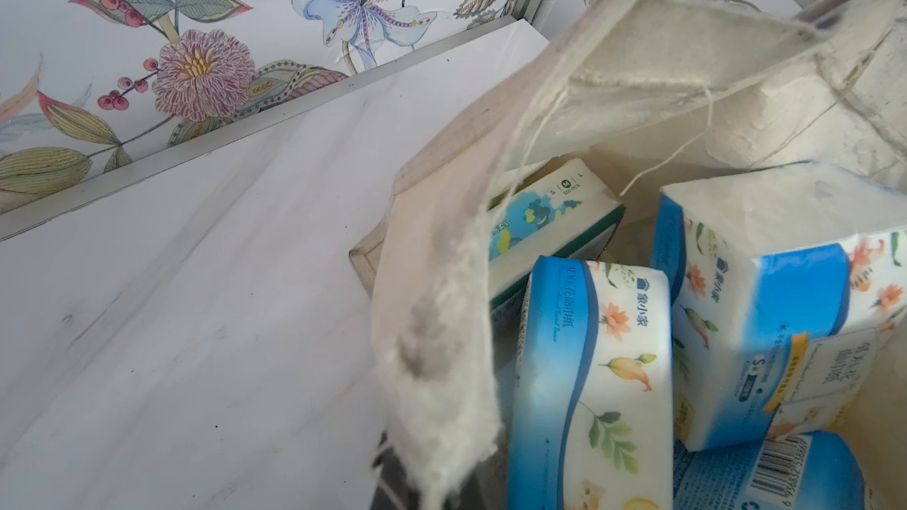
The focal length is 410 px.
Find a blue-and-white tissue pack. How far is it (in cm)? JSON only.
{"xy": [798, 254], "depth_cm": 17.9}
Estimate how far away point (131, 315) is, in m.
0.288
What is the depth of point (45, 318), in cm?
27.5
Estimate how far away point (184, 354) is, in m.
0.284
